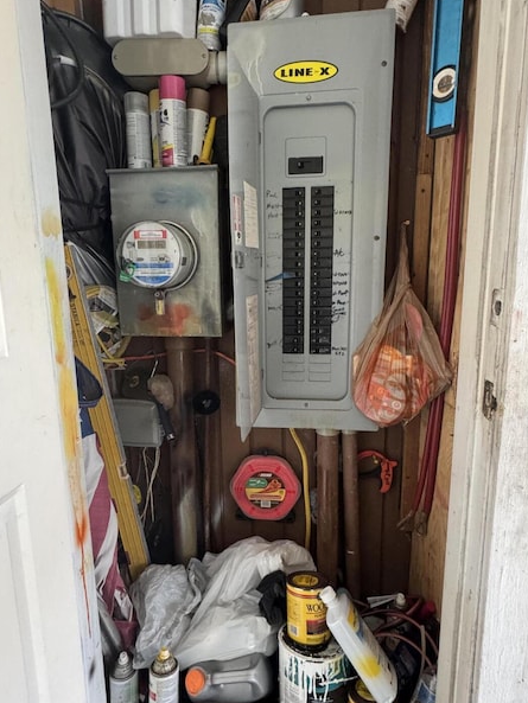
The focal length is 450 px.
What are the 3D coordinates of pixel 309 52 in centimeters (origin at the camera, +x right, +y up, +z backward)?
(11, 76, -113)

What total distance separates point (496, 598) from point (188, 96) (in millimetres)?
1383

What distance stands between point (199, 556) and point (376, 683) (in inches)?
28.6

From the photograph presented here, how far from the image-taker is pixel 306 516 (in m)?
1.49

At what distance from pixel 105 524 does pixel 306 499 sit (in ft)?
2.06

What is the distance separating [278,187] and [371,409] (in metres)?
0.65

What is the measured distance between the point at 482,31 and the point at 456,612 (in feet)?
3.39

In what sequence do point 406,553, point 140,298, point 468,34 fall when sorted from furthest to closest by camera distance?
point 406,553 → point 140,298 → point 468,34

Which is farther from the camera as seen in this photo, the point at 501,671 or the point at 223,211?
the point at 223,211

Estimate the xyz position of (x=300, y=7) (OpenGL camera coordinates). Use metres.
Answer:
(0.10, 0.92, -1.19)

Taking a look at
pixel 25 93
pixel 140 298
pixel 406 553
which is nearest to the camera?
pixel 25 93

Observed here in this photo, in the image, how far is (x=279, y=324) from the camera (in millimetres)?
1285

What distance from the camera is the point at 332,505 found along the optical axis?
4.61ft

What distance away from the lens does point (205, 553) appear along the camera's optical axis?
5.02ft

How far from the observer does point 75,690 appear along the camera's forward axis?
0.86 metres

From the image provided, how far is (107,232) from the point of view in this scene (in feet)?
4.32

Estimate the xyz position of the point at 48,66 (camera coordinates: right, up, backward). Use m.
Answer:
(-0.55, 0.73, -1.13)

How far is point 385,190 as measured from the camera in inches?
46.1

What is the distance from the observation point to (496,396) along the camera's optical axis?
73 centimetres

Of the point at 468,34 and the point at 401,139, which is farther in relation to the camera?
the point at 401,139

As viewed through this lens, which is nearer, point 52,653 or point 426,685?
point 52,653

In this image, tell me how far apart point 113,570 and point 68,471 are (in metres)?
0.47

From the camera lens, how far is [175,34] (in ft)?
3.84
